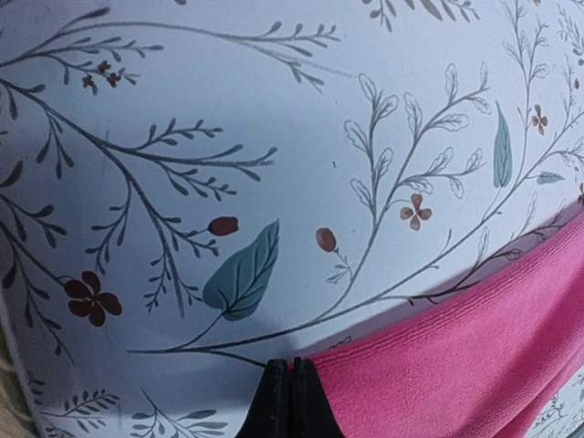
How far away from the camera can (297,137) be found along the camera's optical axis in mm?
88

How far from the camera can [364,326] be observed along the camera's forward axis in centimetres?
10.0

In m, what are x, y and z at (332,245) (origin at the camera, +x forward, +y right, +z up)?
(0.094, 0.013, -0.010)

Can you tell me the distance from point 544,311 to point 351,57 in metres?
0.152

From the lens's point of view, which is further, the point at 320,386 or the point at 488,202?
the point at 488,202

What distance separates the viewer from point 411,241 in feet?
0.328

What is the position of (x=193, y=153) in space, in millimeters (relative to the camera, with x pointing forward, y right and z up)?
(83, -27, 17)

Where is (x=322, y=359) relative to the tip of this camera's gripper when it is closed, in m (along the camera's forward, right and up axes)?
(0.003, 0.011, 0.003)

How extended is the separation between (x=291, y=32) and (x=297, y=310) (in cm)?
8.6

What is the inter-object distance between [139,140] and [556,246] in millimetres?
180

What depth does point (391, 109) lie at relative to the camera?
0.305 feet

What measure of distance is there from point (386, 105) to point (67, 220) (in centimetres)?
10.5

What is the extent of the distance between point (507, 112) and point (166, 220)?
13.5cm

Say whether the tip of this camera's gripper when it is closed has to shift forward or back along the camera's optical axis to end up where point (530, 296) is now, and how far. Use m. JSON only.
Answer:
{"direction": "forward", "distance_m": 0.019}

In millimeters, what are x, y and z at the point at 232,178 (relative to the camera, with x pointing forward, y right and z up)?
(86, -16, 10)

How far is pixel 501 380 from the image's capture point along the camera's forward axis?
0.116 metres

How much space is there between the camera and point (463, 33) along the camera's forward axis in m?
0.095

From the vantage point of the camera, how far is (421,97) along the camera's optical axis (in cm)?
9.5

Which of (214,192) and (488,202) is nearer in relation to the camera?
(214,192)

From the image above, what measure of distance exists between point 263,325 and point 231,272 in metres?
0.020

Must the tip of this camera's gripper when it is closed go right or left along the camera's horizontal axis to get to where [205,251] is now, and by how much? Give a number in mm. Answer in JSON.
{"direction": "left", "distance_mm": 24}

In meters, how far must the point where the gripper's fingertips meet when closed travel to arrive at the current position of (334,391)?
0.020

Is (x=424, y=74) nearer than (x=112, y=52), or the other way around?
(x=112, y=52)

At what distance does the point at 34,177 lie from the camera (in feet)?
0.240

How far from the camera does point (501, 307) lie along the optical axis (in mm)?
109
